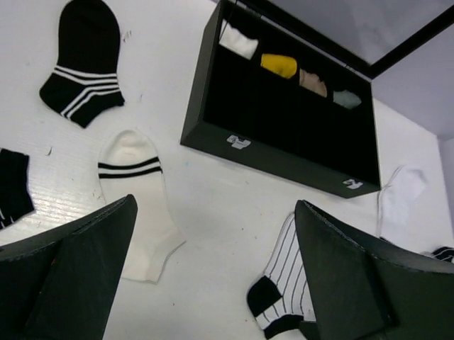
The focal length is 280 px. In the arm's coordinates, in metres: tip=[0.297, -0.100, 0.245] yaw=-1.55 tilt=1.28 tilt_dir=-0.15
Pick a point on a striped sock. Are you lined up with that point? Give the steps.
Striped sock: at (279, 302)
Spot straight below the gripper: (131, 243)
Offset right in the picture ≈ 0.219 m
Offset up in the picture ≈ -0.074 m
Picture right, in the arm's axes = (cos(yaw), sin(yaw)) = (cos(-1.55), sin(-1.55)) = (0.021, -1.000)
Picture up, in the arm's axes = (-sin(yaw), cos(yaw)) = (1.000, 0.021)
Move = offset right × picture right + offset up × picture up = 0.219 × (0.021, -1.000) + (-0.074) × (1.000, 0.021) = (-0.069, -0.221) m
Goal = tip + move = (0.297, -0.100) + (-0.069, -0.221) = (0.228, -0.321) m
Distance to move = √((-0.069)² + (-0.221)²) = 0.232 m
Lined up (within 0.02 m)? 0.232 ≥ 0.02, so no
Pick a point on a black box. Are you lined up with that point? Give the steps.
Black box: at (252, 118)
Spot straight below the gripper: (131, 243)
Offset right in the picture ≈ 0.159 m
Offset up in the picture ≈ 0.205 m
Picture right, in the arm's axes = (cos(yaw), sin(yaw)) = (cos(-1.55), sin(-1.55)) = (0.021, -1.000)
Picture up, in the arm's axes = (-sin(yaw), cos(yaw)) = (1.000, 0.021)
Move = offset right × picture right + offset up × picture up = 0.159 × (0.021, -1.000) + 0.205 × (1.000, 0.021) = (0.208, -0.155) m
Goal = tip + move = (0.297, -0.100) + (0.208, -0.155) = (0.505, -0.255) m
Distance to move = √(0.208² + (-0.155)²) = 0.259 m
Lined up (within 0.02 m)? 0.259 ≥ 0.02, so no
